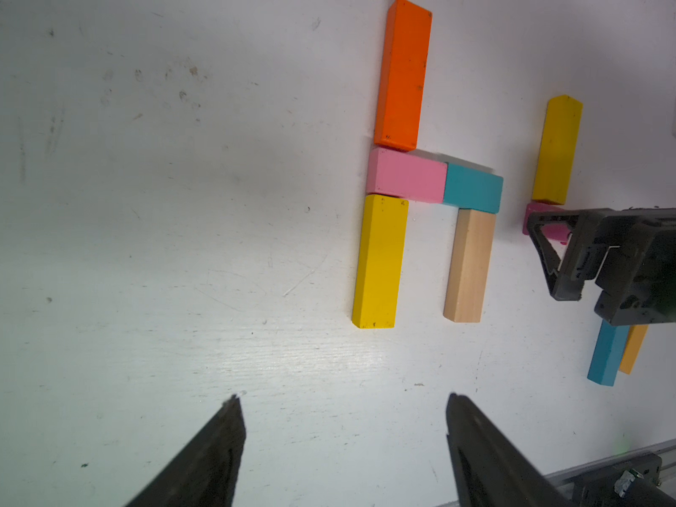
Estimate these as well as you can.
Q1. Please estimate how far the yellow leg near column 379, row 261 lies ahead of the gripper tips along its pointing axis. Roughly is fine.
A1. Approx. 4 inches.

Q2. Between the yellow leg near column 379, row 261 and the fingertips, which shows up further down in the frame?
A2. The fingertips.

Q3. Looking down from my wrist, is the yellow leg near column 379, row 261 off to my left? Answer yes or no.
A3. no

